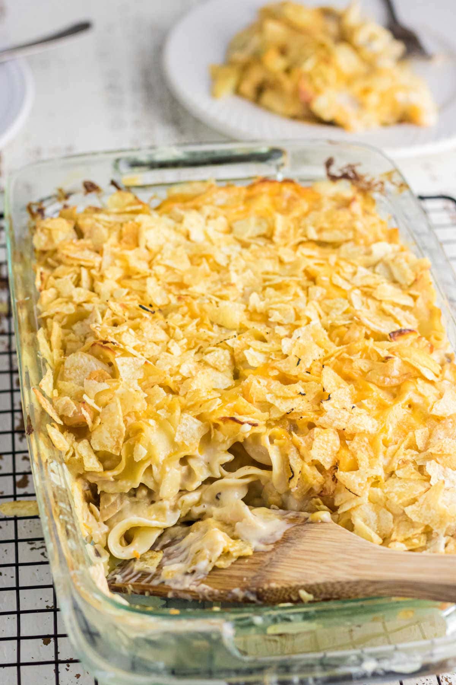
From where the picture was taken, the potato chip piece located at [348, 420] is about 55.2 cm away.
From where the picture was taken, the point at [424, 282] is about 63.2 cm away.
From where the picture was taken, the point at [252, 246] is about 66.1 cm away.
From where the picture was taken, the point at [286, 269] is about 64.6 cm away.
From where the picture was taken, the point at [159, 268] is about 63.8 cm away.
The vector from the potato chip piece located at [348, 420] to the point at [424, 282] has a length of 12.2 cm.
